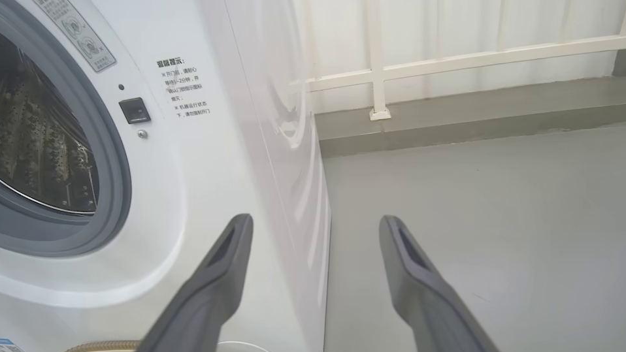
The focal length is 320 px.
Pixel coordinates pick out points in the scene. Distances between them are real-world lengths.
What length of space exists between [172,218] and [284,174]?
139 millimetres

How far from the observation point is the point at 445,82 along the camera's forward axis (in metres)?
1.271

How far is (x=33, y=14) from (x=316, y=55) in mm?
1009

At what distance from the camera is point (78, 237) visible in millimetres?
379

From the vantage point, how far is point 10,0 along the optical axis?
251 mm

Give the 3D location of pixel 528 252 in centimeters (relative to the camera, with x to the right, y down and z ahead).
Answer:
(43.9, 15.6, 64.6)

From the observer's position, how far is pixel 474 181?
0.887m

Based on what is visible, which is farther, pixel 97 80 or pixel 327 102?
pixel 327 102

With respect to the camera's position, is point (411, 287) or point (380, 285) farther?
point (380, 285)

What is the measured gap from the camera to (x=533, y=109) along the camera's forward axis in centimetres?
104.2

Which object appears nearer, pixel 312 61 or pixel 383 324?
pixel 383 324

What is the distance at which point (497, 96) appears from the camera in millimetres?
1196

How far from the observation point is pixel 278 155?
14.77 inches

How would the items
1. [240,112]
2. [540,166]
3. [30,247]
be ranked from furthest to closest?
1. [540,166]
2. [30,247]
3. [240,112]

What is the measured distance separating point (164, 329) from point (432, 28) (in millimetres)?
1239

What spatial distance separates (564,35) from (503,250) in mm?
811

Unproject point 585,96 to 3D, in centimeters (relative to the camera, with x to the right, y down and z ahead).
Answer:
(89.1, -25.9, 105.7)

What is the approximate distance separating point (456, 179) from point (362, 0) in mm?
654

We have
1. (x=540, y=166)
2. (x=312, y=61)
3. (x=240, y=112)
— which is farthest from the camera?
(x=312, y=61)

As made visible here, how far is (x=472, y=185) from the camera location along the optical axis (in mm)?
873

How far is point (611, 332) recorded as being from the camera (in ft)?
1.572

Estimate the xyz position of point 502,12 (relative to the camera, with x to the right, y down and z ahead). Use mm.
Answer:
(583, -504, 1015)

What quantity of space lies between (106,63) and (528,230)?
80.2cm
